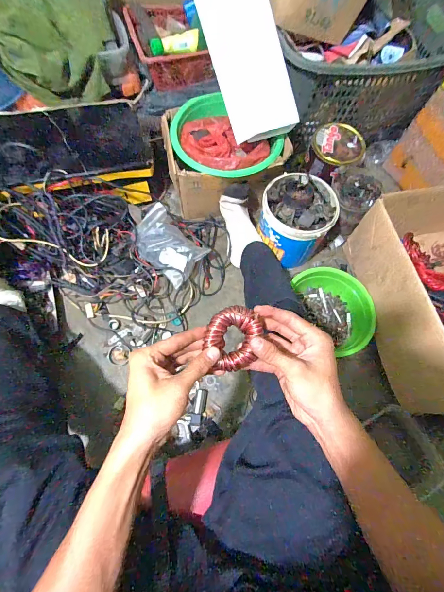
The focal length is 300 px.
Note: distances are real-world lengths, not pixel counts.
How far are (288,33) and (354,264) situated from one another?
0.586 m

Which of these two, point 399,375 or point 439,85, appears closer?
point 399,375

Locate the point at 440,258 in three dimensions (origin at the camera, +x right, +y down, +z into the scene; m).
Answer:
(0.627, -0.108, 0.848)

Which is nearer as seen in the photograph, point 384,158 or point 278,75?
point 278,75

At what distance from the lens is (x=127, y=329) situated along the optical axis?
769mm

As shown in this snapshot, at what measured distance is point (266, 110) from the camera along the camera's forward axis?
2.302 feet

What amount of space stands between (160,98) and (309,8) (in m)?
0.399

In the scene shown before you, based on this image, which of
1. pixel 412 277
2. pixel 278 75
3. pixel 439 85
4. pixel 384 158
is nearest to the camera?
pixel 412 277

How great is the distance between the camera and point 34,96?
683 millimetres

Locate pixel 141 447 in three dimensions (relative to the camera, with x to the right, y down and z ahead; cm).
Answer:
(-7.6, 14.3, 27.8)

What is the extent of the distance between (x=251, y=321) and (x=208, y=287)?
0.483 meters

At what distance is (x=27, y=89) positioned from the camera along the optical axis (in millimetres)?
670

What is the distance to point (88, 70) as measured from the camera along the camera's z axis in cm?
68.1

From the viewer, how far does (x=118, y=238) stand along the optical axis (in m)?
0.768

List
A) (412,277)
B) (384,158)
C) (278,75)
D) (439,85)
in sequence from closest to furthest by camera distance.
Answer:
1. (412,277)
2. (278,75)
3. (439,85)
4. (384,158)

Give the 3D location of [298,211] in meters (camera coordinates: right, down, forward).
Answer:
(0.179, -0.197, 0.691)

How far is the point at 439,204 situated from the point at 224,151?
67.3cm

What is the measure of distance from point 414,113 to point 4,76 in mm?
1064

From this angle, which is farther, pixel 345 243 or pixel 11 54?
pixel 345 243

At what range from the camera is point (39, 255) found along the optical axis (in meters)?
0.762

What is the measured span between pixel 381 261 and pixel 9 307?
2.784ft

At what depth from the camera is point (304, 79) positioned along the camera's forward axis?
0.753 meters

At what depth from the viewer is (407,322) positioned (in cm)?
64.3
